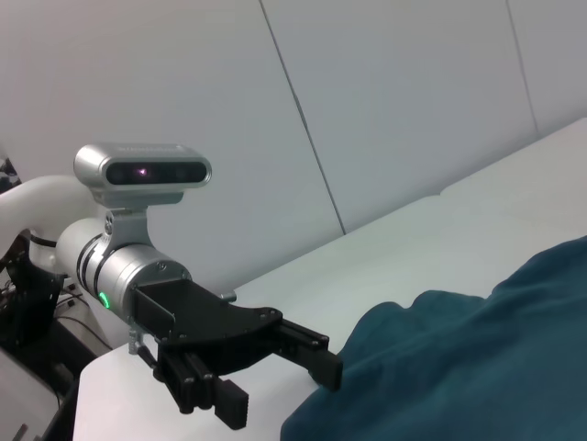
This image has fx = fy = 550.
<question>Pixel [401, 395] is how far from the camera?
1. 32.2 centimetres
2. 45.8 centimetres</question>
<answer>2</answer>
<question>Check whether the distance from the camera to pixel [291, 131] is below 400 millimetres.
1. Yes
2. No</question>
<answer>2</answer>
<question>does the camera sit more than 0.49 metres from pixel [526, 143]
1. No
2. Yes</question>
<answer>2</answer>
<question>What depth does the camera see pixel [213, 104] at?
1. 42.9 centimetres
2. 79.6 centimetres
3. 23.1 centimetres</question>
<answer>2</answer>
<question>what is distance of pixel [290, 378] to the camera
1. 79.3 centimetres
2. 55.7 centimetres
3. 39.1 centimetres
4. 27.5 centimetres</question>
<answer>2</answer>
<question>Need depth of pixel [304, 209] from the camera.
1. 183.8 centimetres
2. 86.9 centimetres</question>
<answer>2</answer>
